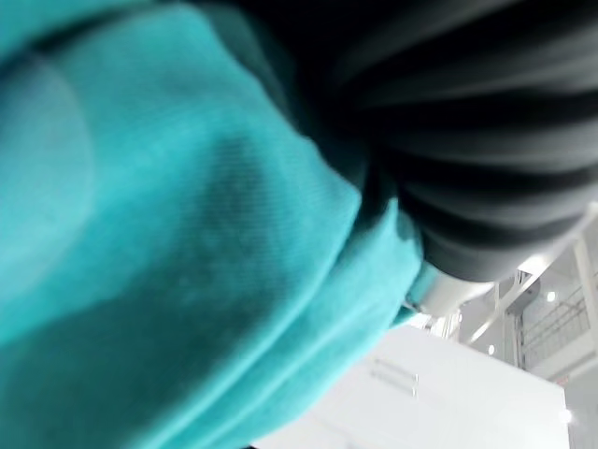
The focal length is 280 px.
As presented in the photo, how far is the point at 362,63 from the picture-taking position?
55mm

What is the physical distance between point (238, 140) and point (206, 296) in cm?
3.1

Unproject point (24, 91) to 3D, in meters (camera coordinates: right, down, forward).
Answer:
(-0.042, -0.021, 0.041)

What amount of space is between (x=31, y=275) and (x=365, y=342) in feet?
0.268

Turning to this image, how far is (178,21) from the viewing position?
48 millimetres

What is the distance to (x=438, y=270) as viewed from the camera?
89mm

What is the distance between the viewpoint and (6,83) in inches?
1.56

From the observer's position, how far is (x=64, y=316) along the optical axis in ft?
0.172

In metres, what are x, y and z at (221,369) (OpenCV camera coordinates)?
(-0.017, 0.028, 0.058)

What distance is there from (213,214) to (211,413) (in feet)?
0.154

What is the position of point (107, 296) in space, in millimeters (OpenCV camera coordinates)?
(-38, 12, 55)

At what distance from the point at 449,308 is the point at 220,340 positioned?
89 mm

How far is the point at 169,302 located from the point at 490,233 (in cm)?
7.6

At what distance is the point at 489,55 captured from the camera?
4.7 centimetres

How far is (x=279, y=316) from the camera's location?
0.060m

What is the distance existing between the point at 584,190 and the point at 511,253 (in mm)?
20

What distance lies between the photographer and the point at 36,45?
0.041 m

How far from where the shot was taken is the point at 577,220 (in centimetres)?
6.8
